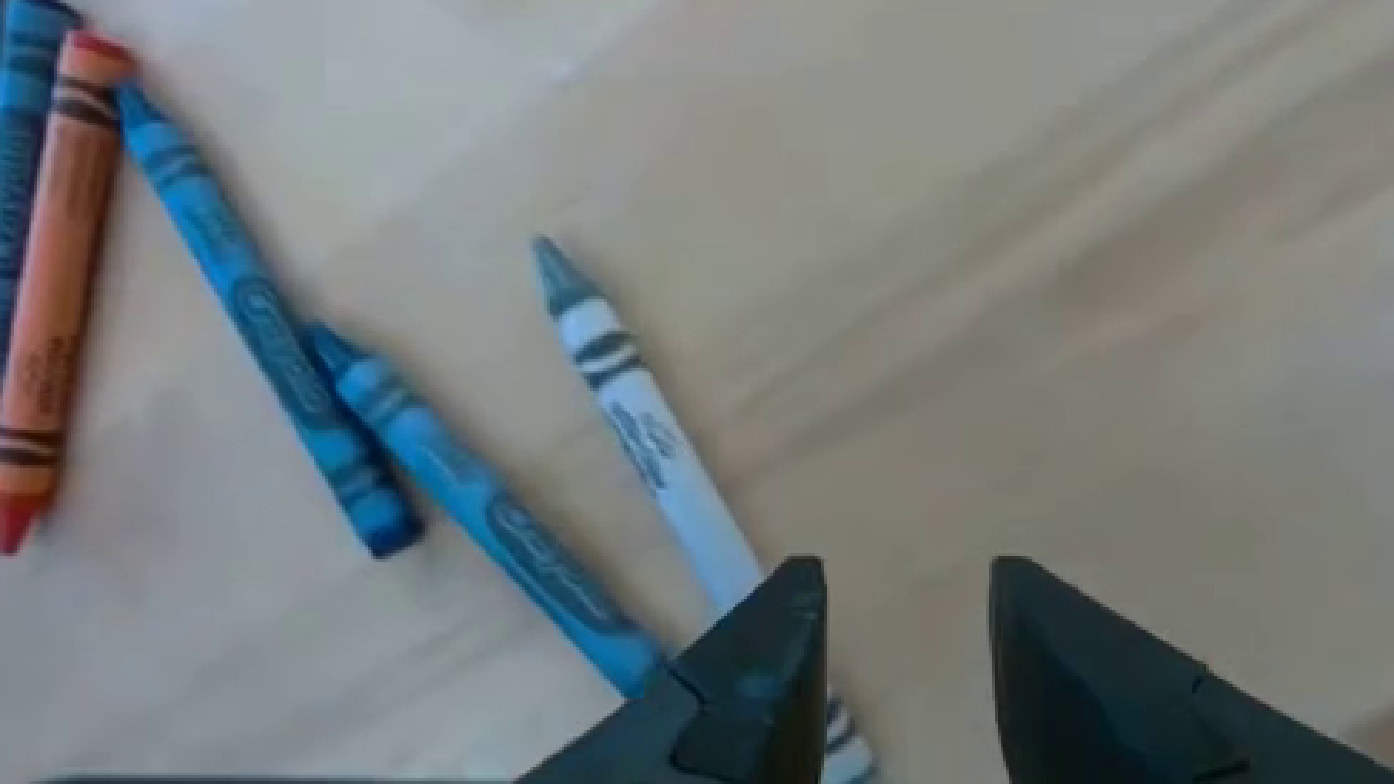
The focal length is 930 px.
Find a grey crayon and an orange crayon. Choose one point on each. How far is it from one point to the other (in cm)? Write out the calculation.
Grey crayon: pixel (662, 463), depth ≈ 13.4 cm
Orange crayon: pixel (44, 280), depth ≈ 15.5 cm
Gap in the image plane ≈ 11.3 cm
Depth gap = 15.5 - 13.4 = 2.1 cm
Straight-line distance = √(gap in the image plane² + depth gap²) = √(11.3² + 2.1²) = 11.5 cm
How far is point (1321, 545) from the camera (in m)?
0.117
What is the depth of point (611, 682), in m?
0.139
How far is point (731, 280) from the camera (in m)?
0.133
